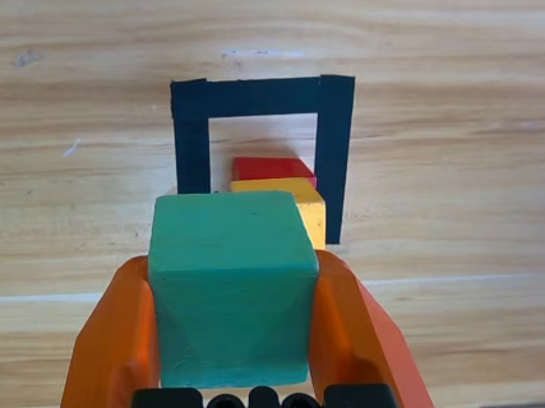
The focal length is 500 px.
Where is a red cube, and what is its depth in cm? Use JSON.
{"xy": [248, 168], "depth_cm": 27.7}
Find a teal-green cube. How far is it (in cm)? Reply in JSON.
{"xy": [231, 255], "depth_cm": 12.4}
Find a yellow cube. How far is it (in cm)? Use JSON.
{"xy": [310, 204], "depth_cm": 22.2}
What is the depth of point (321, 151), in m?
0.295
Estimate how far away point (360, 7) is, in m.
0.264
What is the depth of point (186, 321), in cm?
12.9
